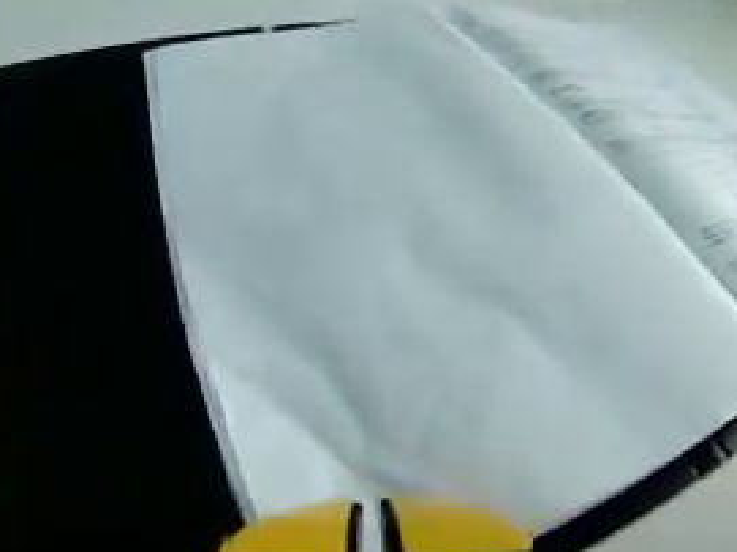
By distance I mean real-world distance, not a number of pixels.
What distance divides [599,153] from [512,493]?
16.8 cm

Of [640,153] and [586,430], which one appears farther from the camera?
[640,153]

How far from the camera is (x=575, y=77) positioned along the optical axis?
295 millimetres

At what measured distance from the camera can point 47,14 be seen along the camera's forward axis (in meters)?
0.337

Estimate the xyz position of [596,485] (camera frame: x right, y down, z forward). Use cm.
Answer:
(6.2, 5.8, 14.1)

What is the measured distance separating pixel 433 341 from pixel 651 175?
0.142 meters

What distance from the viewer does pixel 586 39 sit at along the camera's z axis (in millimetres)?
355

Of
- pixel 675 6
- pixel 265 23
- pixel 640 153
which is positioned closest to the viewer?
pixel 640 153

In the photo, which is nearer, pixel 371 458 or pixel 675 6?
pixel 371 458

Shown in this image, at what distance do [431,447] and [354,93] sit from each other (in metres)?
0.181

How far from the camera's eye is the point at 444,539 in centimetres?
9.1

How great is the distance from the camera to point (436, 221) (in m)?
0.207

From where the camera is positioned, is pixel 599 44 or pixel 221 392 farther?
pixel 599 44

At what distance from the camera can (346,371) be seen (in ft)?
0.531

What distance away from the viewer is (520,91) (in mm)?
276

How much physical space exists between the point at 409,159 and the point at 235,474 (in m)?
0.146

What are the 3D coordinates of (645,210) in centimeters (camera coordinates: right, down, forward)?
(11.6, -2.6, 22.0)

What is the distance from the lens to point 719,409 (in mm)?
157

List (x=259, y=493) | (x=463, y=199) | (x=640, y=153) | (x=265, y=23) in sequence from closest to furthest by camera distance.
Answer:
(x=259, y=493) → (x=463, y=199) → (x=640, y=153) → (x=265, y=23)

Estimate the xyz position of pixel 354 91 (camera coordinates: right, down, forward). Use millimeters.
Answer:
(-7, -90, 270)

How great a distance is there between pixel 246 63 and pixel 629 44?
280 mm

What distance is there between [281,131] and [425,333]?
0.119 m

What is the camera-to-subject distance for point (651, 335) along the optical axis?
6.92 inches
